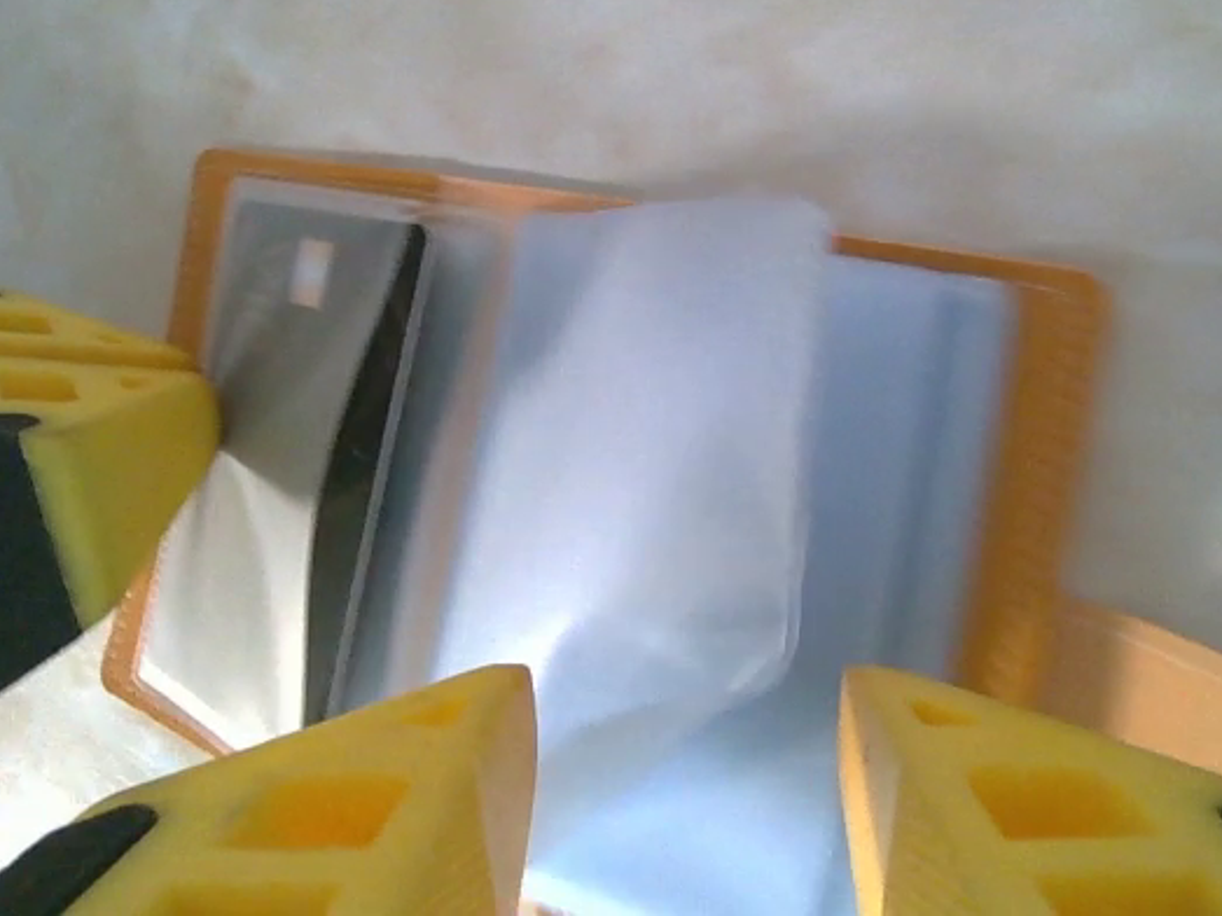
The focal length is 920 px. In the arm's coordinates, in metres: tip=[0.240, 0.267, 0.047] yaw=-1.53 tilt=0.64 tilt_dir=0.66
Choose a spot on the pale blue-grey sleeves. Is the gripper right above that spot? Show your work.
Pale blue-grey sleeves: at (639, 473)
Going straight down, the gripper lands at: (765, 654)
Error right in the image: about -0.017 m
Error up in the image: about 0.023 m
Image right, in the arm's axes = (cos(yaw), sin(yaw)) = (cos(-1.53), sin(-1.53)) = (0.041, -0.999)
Image up, in the arm's axes = (-sin(yaw), cos(yaw)) = (0.999, 0.041)
Move = error right * image right + error up * image up = -0.017 * (0.041, -0.999) + 0.023 * (0.999, 0.041) = (0.022, 0.018) m
Goal = tip + move = (0.240, 0.267) + (0.022, 0.018) = (0.262, 0.285) m
Length of the move = sqrt(0.022^2 + 0.018^2) = 0.028 m
Lined up (within 0.02 m)? 0.028 >= 0.02, so no
